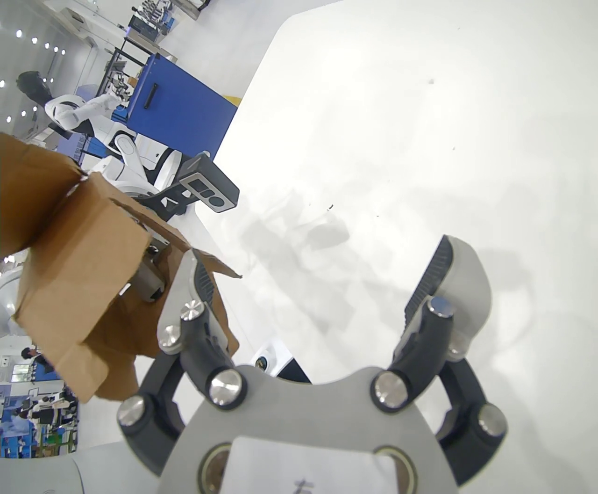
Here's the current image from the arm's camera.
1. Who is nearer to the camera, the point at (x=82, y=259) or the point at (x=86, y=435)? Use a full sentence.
The nearer to the camera, of the point at (x=82, y=259) and the point at (x=86, y=435), is the point at (x=82, y=259).
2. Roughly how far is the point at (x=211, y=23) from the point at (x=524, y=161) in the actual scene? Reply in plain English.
Straight-line distance, the point at (x=211, y=23) to the point at (x=524, y=161): 5619 millimeters.
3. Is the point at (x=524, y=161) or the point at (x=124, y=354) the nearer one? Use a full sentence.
For the point at (x=524, y=161) versus the point at (x=124, y=354), closer to the camera is the point at (x=124, y=354).
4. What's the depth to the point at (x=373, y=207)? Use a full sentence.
From where the picture was taken, the point at (x=373, y=207) is about 293 millimeters away.
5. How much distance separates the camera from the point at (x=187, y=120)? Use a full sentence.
The scene depth at the point at (x=187, y=120) is 1281 millimeters.
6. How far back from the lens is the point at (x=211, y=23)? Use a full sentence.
From the lens, the point at (x=211, y=23) is about 3820 millimeters away.
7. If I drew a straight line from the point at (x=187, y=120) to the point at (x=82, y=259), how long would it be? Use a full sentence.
Going straight from the point at (x=187, y=120) to the point at (x=82, y=259) covers 1494 millimeters.
